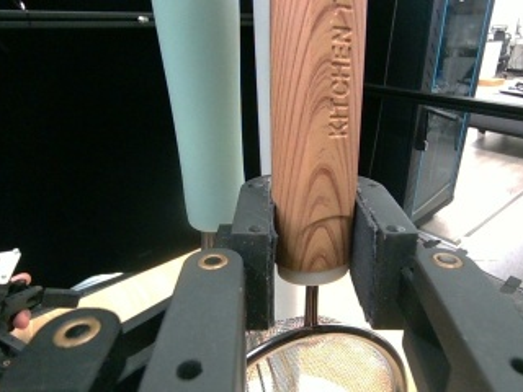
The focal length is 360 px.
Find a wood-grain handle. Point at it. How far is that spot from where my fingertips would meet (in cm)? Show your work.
Where the fingertips would meet: at (316, 216), depth ≈ 11.2 cm
Wood-grain handle: at (316, 26), depth ≈ 8.0 cm
Forward = object depth − fingertip depth = 8.0 − 11.2 = -3.2 cm
Right of the fingertips ≈ -0.3 cm
Down from the fingertips ≈ -4.5 cm
Total distance = √(forward² + right² + down²) = √((-3.2)² + (-0.3)² + (-4.5)²) = 5.5 cm
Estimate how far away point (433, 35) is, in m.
1.312
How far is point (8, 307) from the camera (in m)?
0.383
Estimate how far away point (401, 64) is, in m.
1.354
